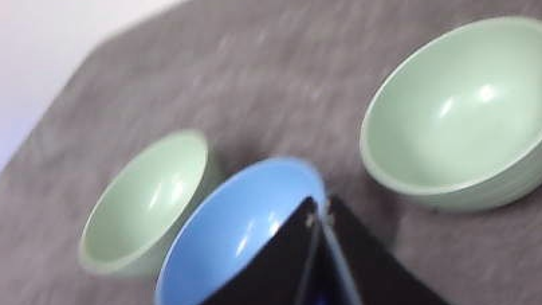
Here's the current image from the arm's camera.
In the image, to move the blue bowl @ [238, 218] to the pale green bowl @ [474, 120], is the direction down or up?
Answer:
up
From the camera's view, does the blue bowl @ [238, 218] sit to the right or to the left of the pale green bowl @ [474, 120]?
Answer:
left
